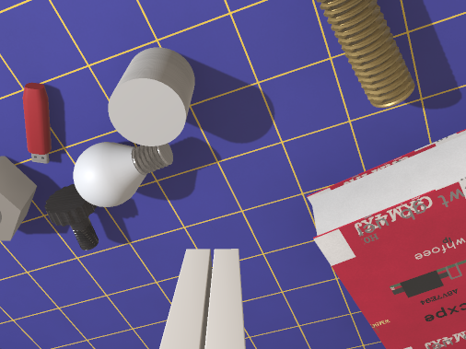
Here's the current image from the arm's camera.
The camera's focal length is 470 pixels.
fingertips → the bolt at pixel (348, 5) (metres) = 0.108
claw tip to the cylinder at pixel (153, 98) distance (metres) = 0.091
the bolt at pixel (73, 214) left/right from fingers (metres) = 0.078 to the left
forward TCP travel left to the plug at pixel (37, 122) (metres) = 0.111
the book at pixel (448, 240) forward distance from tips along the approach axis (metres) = 0.087
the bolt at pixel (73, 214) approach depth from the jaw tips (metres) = 0.097
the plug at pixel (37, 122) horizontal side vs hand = left
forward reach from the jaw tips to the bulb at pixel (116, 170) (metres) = 0.094
